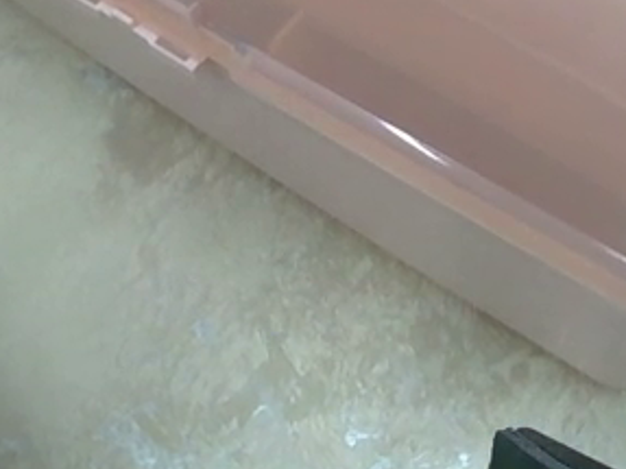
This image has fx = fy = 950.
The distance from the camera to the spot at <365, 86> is 28.8 centimetres.
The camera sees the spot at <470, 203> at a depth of 27.0 centimetres.
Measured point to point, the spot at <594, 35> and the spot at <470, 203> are 6.7 centimetres apart.
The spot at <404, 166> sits 27.9 centimetres from the camera.
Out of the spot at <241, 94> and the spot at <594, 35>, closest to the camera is the spot at <594, 35>.
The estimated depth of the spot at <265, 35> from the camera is 29.6 centimetres.
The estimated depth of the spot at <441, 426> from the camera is 36.0 centimetres.
